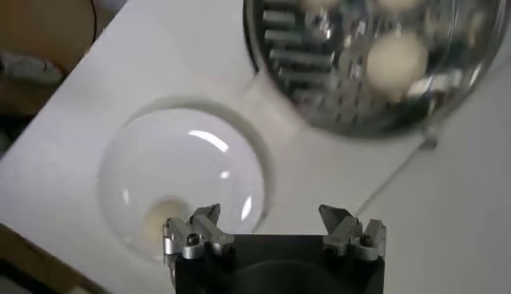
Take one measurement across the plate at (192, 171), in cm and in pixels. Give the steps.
Actual size: about 29.6 cm
Edge pixels: (99, 199), (257, 155)
Size in the image = sqrt((257 - 99)^2 + (199 - 155)^2) = 164 px
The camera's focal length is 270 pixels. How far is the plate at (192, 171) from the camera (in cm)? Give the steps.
Distance from the camera = focal length * actual size / size in the image = 270 * 29.6 / 164 = 48.7 cm
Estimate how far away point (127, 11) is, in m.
0.450
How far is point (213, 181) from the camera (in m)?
0.517
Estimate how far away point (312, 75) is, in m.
0.362
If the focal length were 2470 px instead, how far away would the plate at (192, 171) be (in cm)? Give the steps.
Distance from the camera = focal length * actual size / size in the image = 2470 * 29.6 / 164 = 445.8 cm
